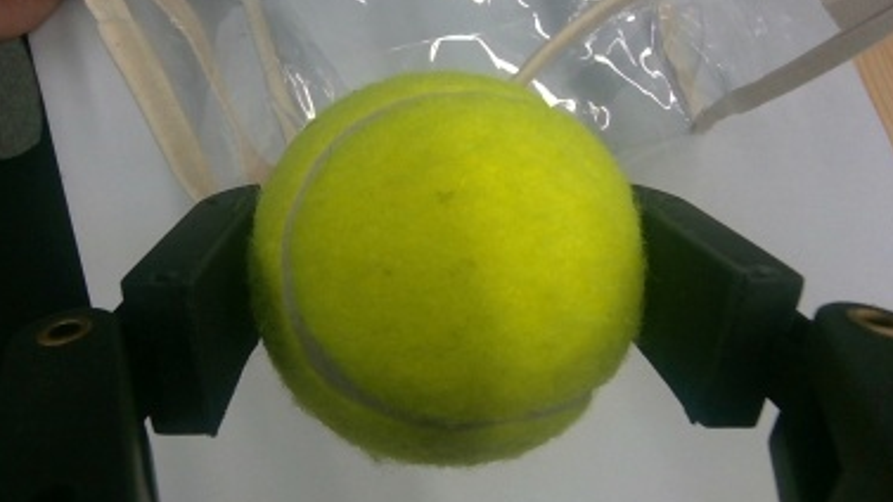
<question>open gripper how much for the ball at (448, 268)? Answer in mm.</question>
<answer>66 millimetres</answer>
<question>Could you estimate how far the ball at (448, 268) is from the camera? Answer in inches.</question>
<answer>2.9 inches</answer>
